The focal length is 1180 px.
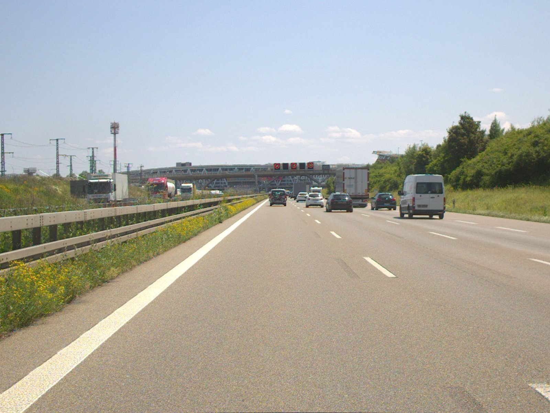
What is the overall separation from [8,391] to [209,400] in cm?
158

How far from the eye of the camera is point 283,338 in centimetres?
1227

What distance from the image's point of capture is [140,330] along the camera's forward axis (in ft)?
42.3

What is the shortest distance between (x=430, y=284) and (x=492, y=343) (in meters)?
7.51

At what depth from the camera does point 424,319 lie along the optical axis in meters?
14.1

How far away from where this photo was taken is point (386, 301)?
16292 mm

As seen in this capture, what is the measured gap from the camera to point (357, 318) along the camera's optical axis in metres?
14.3

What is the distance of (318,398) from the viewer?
8788mm

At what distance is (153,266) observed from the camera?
23.6m

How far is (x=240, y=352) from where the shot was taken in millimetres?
11172

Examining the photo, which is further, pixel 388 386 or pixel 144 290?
pixel 144 290

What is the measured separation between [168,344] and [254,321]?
7.28 feet

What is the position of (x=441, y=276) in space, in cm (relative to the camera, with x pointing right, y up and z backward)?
(299, -125, -2113)

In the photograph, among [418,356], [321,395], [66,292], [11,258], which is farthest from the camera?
[66,292]

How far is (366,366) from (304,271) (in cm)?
1211

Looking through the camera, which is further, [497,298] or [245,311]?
[497,298]

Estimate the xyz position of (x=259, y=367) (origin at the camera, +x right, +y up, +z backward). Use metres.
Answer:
(-0.14, -1.39, -10.28)

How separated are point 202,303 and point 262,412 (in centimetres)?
787

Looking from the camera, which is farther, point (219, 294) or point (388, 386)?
point (219, 294)

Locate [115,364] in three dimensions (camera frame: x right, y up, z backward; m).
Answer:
(-1.41, -1.39, -10.43)

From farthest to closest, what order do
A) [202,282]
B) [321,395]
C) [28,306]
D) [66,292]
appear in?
[202,282] → [66,292] → [28,306] → [321,395]

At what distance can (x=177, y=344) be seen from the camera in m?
11.7

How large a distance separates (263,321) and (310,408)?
5529 millimetres
